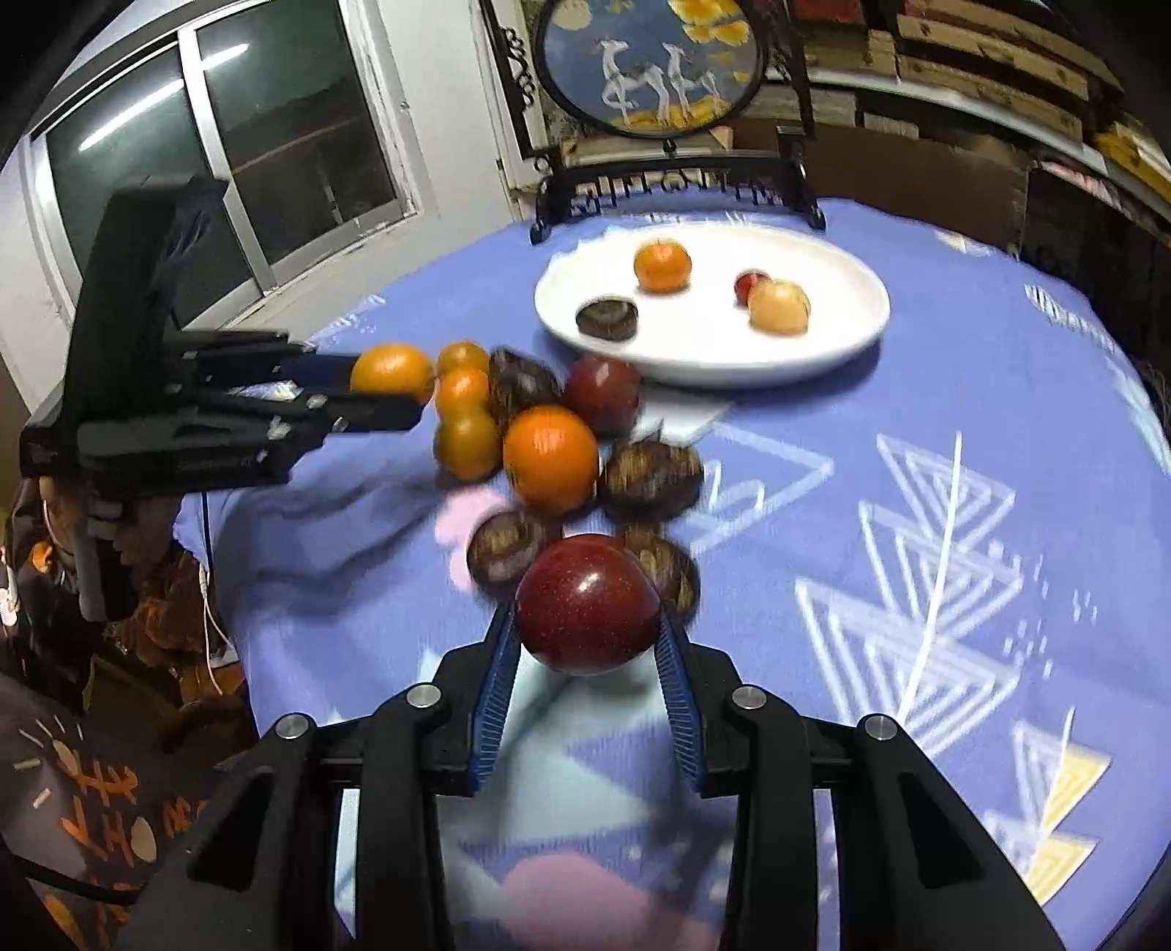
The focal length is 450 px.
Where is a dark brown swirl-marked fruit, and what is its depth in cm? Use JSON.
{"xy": [510, 540], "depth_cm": 17.3}
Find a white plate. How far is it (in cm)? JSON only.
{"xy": [693, 338], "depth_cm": 27.7}
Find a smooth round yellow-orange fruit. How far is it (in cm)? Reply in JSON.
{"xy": [388, 368], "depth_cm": 17.5}
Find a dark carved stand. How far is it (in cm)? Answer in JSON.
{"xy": [571, 193], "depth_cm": 53.6}
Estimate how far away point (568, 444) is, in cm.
18.1
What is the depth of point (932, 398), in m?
0.21
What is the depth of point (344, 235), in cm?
109.9
